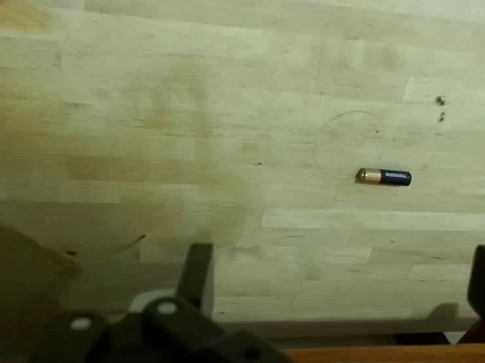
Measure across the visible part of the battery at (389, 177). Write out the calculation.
Physical span: about 5.5 cm
Endpoints: (355, 176), (411, 179)
Apparent span = sqrt((411 - 355)^2 + (179 - 176)^2) = 56 px
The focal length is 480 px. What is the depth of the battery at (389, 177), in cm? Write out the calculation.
Depth = focal length * physical span / apparent span = 480 * 5.5 / 56 = 47.1 cm
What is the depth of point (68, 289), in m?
0.482
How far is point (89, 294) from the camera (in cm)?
49.2
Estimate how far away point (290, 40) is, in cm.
37.4
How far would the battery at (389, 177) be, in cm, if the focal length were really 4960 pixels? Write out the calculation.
Depth = focal length * physical span / apparent span = 4960 * 5.5 / 56 = 487.1 cm
